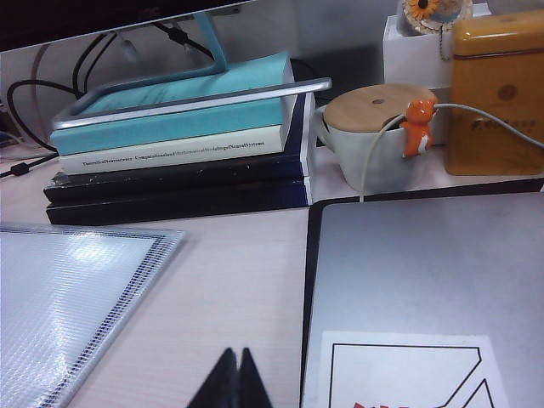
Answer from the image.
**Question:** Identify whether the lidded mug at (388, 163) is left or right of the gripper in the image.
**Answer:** right

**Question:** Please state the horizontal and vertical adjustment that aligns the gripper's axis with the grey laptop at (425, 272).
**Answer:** right by 10.4 cm and down by 9.1 cm

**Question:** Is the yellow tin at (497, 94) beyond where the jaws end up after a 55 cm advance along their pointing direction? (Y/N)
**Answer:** N

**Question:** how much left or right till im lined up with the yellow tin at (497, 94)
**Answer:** right by 19.0 cm

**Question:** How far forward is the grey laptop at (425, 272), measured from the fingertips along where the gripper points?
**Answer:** 13.4 cm

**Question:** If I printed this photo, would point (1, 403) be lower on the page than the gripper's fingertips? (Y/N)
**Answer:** Y

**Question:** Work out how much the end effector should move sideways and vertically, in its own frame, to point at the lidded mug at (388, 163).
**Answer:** right by 10.4 cm and down by 7.1 cm

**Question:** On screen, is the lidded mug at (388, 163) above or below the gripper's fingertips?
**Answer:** above

